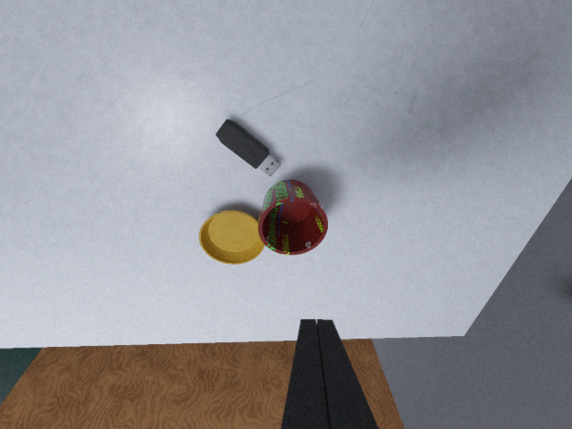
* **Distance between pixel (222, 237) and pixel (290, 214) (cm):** 6.0
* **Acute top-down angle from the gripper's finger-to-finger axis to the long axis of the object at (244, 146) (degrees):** 42
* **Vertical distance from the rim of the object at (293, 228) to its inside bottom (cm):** 3.2
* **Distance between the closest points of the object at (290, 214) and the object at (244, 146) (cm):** 0.8
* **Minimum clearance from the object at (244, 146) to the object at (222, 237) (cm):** 3.4
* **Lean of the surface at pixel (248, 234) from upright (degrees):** 90
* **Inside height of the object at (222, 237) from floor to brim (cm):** 0.9
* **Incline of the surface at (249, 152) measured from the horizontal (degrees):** 0
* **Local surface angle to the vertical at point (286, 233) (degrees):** 6
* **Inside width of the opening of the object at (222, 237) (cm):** 5.0
